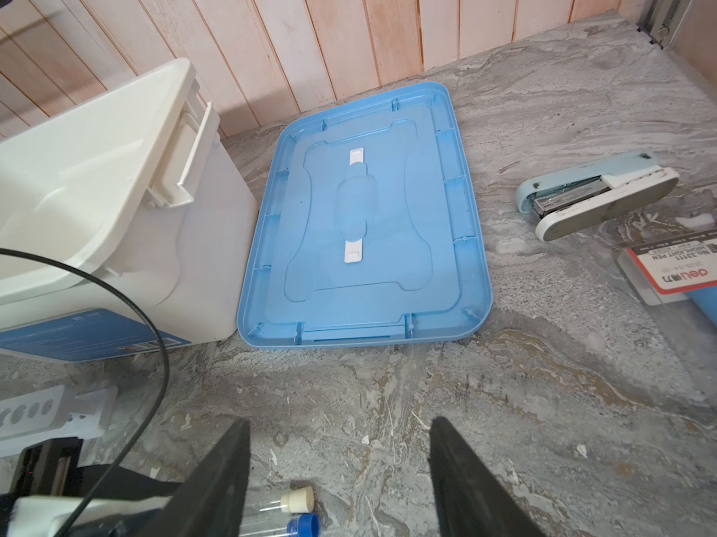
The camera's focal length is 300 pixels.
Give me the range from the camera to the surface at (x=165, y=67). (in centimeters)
27.9 centimeters

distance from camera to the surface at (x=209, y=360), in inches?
12.2 inches

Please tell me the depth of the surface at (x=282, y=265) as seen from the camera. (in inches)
13.3 inches

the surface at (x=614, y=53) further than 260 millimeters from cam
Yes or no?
Yes

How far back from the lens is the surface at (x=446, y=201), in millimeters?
318 millimeters

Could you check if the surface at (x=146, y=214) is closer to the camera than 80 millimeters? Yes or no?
No

